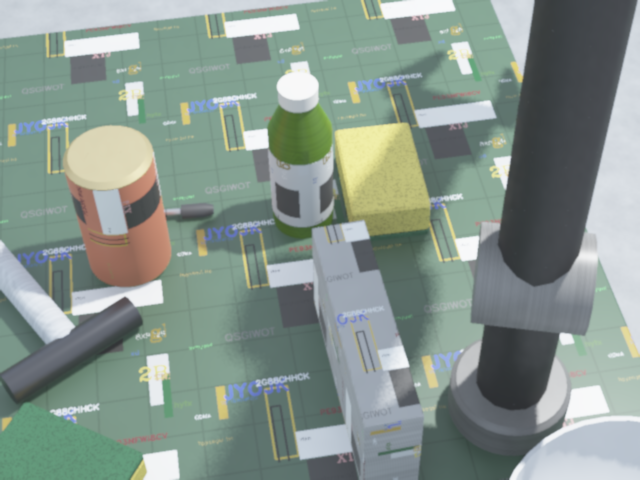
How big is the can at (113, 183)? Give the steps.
Physical size ≈ 13.2 cm
Edge pixels: (100, 127), (139, 285)
Size in pixels = √((139 - 100)² + (285 - 127)²) = 163 px
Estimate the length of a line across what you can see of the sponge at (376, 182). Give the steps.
Physical size ≈ 6.7 cm
Edge pixels: (341, 190), (421, 174)
Size in pixels = √((421 - 341)² + (190 - 174)²) = 82 px
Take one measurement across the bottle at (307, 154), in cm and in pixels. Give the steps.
Physical size ≈ 4.9 cm
Edge pixels: (269, 157), (332, 153)
Size in pixels = √((332 - 269)² + (157 - 153)²) = 63 px
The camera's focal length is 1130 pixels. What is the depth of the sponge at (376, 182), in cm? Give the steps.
Distance from the camera = focal length × physical size / size in pixels = 1130 × 6.7 / 82 = 92.3 cm
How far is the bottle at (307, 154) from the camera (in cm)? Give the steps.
Distance from the camera = focal length × physical size / size in pixels = 1130 × 4.9 / 63 = 87.9 cm
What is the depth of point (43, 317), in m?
0.854
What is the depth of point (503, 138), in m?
1.004
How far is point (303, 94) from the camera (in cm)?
83.2
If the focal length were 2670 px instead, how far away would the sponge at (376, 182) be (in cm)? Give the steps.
Distance from the camera = focal length × physical size / size in pixels = 2670 × 6.7 / 82 = 218.2 cm
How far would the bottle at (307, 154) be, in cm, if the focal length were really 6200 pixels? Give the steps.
Distance from the camera = focal length × physical size / size in pixels = 6200 × 4.9 / 63 = 482.2 cm
